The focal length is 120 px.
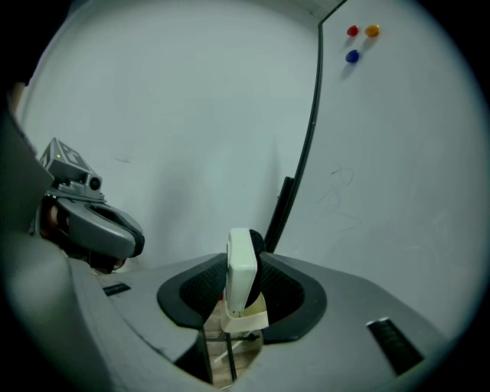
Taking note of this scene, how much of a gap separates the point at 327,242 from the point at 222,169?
22.60 inches

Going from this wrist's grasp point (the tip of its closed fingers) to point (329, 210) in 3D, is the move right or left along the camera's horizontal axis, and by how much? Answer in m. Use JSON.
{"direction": "right", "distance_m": 0.115}

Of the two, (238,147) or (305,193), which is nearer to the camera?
(305,193)

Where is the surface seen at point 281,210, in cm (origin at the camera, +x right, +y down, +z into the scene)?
(7.5, 3.0, 22.8)

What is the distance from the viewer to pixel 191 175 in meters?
0.577

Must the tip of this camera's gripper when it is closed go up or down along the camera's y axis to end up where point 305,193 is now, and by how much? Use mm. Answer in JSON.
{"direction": "up", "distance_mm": 56}

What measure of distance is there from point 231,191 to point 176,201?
1.042 ft

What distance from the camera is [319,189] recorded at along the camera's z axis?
0.152m

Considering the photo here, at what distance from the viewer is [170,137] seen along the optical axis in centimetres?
49.8

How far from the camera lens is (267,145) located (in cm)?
63.2

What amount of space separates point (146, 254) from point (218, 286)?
91.7 cm

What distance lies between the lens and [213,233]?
69.3cm

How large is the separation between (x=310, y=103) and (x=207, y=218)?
1042mm

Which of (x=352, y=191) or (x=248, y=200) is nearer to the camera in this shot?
(x=352, y=191)

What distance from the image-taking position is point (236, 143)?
0.591 metres

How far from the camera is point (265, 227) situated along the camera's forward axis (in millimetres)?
776

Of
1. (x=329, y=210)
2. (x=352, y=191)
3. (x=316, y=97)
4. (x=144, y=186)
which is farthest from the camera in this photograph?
(x=144, y=186)

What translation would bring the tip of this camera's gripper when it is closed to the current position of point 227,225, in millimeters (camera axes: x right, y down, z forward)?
(-105, 140, 595)

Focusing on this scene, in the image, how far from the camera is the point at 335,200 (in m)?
0.122

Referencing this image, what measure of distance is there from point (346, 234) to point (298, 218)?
90mm

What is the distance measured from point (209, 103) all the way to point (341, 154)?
0.650 m

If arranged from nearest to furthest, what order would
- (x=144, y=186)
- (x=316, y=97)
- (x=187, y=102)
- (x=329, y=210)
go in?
(x=329, y=210) < (x=316, y=97) < (x=187, y=102) < (x=144, y=186)

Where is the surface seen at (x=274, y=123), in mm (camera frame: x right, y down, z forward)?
(173, -422, 607)

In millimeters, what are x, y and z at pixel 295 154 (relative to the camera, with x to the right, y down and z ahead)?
(322, -259, 689)

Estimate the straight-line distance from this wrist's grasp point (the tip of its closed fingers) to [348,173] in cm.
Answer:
15.2

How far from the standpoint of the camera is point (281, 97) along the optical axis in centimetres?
57.2
